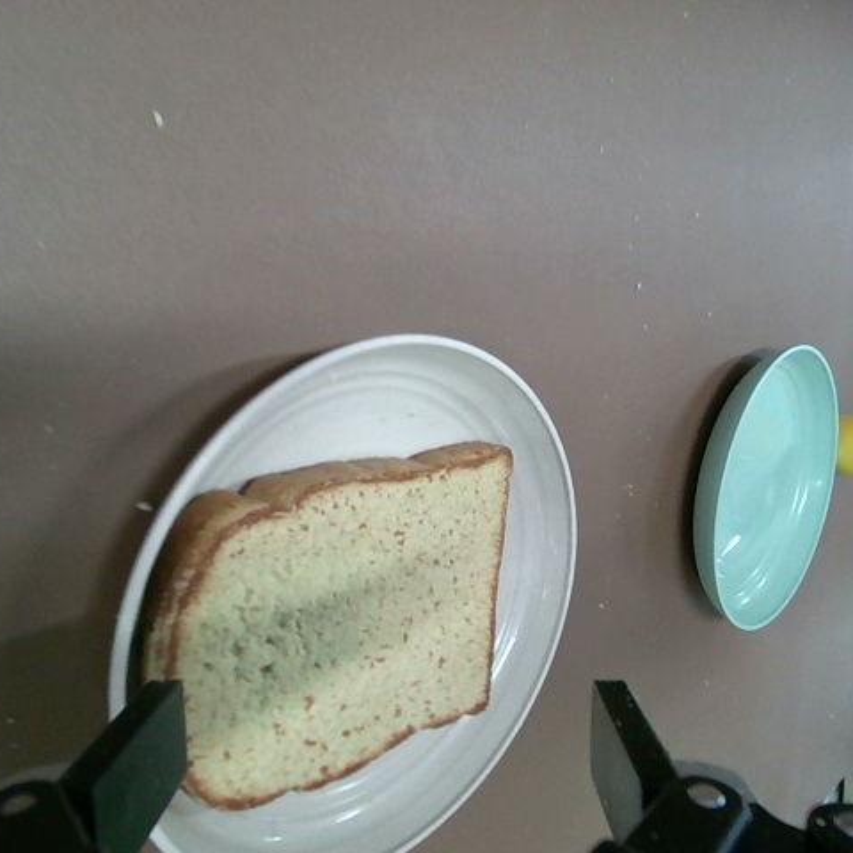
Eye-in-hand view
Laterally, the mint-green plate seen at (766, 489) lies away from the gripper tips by 25.8 centimetres to the right.
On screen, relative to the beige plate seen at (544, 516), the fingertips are lower.
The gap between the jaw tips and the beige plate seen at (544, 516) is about 15.7 centimetres.
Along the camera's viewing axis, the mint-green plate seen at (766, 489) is 51.2 centimetres out.
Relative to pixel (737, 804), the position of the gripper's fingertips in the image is higher.
